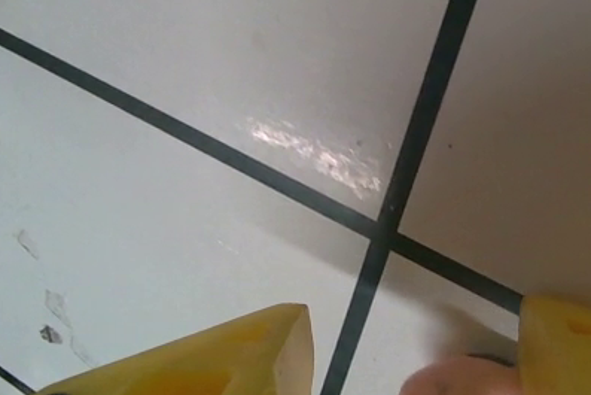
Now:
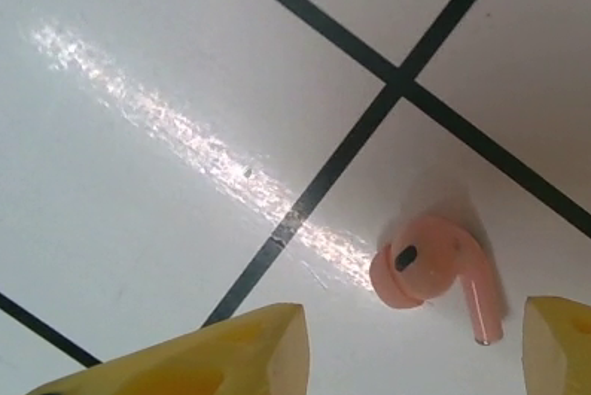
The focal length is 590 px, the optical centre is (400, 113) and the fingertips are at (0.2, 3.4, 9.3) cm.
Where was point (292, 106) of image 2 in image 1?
[296, 278]
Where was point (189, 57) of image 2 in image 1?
[203, 243]
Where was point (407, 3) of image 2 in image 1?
[363, 152]
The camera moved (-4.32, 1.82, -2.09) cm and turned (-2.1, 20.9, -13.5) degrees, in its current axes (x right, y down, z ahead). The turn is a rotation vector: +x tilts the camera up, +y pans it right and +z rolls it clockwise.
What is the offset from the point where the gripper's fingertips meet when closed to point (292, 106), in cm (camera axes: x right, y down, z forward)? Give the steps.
In image 1: (296, 278)
Lens distortion: small
Corrected for the turn = (296, 278) rotated by (2.1, -20.9, 13.5) degrees = (10, 218)
Parallax in x = 10 - 292 = -282 px
Pixels from centre = 10 - 400 = -390 px
Depth = (focal length * move right - pixels from centre * move ahead) / parallax = (590 * (-4.32) - (-390) * (-2.09)) / (-282) = (-2548.8 - 815.1) / (-282) = -3363.9 / (-282) = 11.9 cm
Right of the camera = (x - centre x) * depth / focal length = (292 - 400) * 11.9 / 590 = -2.2 cm
Down from the camera = (y - centre y) * depth / focal length = (106 - 113) * 11.9 / 590 = -0.1 cm
Offset = (right, down, depth) - fingertips = (-2.2, -0.1, 11.9) - (0.2, 3.4, 9.3) = (-2.4, -3.5, 2.6) cm
Is that point where the fingertips would close? no
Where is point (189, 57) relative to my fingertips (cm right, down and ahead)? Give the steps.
In image 1: (203, 243)
Lens distortion: small
Corrected for the turn = (203, 243) rotated by (2.1, -20.9, 13.5) degrees = (-111, 158)
Parallax in x = -111 - 189 = -300 px
Pixels from centre = -111 - 400 = -511 px
Depth = (focal length * move right - pixels from centre * move ahead) / parallax = (590 * (-4.32) - (-511) * (-2.09)) / (-300) = (-2548.8 - 1067.99) / (-300) = -3616.79 / (-300) = 12.1 cm
Right of the camera = (x - centre x) * depth / focal length = (189 - 400) * 12.1 / 590 = -4.3 cm
Down from the camera = (y - centre y) * depth / focal length = (57 - 113) * 12.1 / 590 = -1.1 cm
Offset = (right, down, depth) - fingertips = (-4.3, -1.1, 12.1) - (0.2, 3.4, 9.3) = (-4.5, -4.5, 2.8) cm
Is that point where the fingertips would close? no
